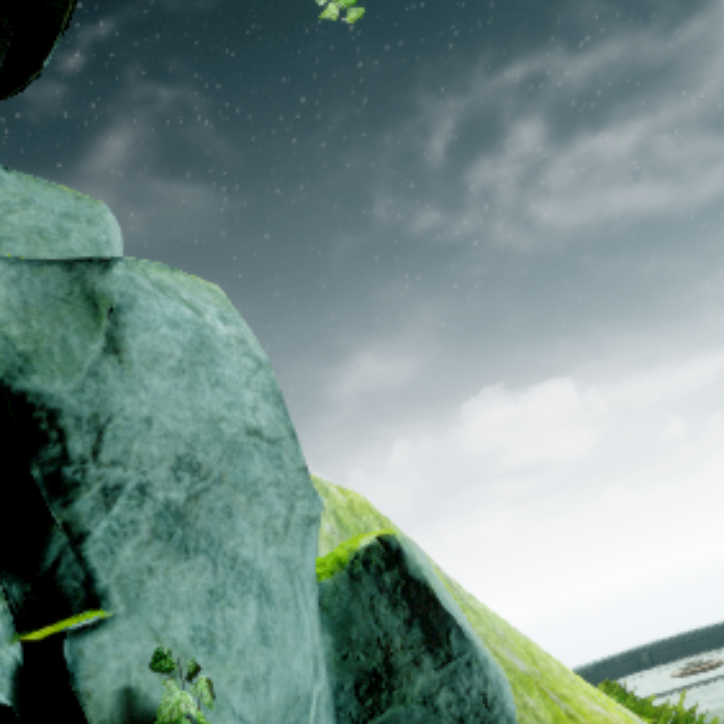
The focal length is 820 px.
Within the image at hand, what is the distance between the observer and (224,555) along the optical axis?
3.86m

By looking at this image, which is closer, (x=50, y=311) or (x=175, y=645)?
(x=175, y=645)

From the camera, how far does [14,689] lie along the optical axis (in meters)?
2.99

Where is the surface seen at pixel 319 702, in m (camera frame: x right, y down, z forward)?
(-0.20, 1.70, 4.03)

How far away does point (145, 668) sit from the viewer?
322 cm

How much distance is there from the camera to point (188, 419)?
160 inches

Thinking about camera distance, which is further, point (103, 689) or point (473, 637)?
point (473, 637)

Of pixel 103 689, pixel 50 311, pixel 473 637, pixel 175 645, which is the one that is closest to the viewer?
pixel 103 689

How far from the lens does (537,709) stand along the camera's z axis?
6.64 m

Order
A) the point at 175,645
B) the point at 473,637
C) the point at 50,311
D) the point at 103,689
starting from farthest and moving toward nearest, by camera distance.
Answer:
the point at 473,637, the point at 50,311, the point at 175,645, the point at 103,689

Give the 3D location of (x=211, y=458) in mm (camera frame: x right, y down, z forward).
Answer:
(-722, 483, 4065)

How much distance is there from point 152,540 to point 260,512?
2.37 feet

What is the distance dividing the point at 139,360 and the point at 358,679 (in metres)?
2.05

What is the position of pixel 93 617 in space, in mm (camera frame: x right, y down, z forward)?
(-1020, 991, 3204)

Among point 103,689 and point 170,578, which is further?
point 170,578

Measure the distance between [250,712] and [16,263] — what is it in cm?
232

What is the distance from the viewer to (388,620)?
4.63 meters

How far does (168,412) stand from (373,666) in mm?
1801

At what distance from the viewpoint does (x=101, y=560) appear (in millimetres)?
3369

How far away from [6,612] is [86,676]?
0.40 meters

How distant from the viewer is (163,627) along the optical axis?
3390 millimetres

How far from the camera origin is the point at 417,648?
15.0ft

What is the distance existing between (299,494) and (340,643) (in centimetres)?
85
